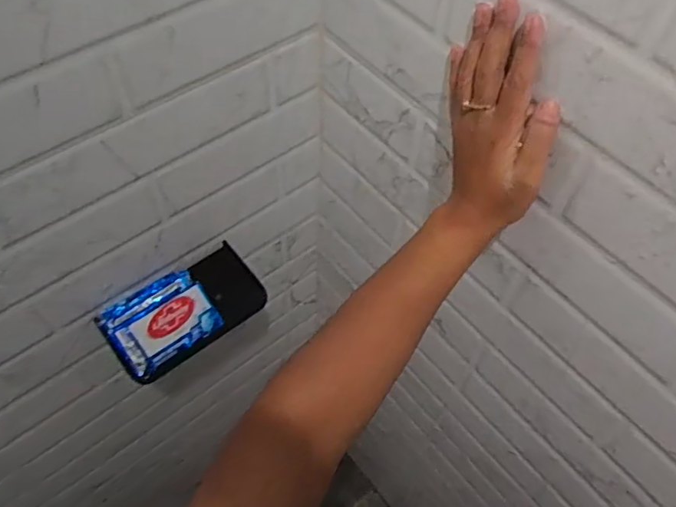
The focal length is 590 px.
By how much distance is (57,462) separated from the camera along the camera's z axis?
2.606ft

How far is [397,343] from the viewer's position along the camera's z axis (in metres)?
0.443

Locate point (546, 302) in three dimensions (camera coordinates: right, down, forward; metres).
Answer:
(0.189, 0.044, 0.535)

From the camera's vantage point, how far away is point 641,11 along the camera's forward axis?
330mm

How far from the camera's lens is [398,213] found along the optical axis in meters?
0.660

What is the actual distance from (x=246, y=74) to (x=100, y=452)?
0.598m

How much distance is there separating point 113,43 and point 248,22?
0.127 m

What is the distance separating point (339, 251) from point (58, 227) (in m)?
0.481

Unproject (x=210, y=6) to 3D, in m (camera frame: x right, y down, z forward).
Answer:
(-0.105, -0.204, 0.487)

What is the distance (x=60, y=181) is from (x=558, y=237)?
415 millimetres

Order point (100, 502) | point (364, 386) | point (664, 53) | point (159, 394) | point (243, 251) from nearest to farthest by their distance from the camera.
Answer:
1. point (664, 53)
2. point (364, 386)
3. point (243, 251)
4. point (159, 394)
5. point (100, 502)

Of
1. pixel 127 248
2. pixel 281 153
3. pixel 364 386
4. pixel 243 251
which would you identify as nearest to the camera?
pixel 364 386

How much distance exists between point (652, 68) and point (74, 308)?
55.1cm

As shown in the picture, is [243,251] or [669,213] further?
[243,251]

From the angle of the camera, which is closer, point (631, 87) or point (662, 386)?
point (631, 87)

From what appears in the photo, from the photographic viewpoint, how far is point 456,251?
449mm

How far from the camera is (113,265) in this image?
60.7 cm

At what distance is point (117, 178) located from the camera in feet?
1.749

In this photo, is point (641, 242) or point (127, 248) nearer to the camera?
point (641, 242)

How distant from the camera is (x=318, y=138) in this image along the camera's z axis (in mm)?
709

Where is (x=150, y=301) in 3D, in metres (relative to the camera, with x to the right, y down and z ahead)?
(-0.207, 0.053, 0.653)

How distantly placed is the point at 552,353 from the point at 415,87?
0.284 m

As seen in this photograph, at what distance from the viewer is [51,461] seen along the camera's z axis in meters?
0.778
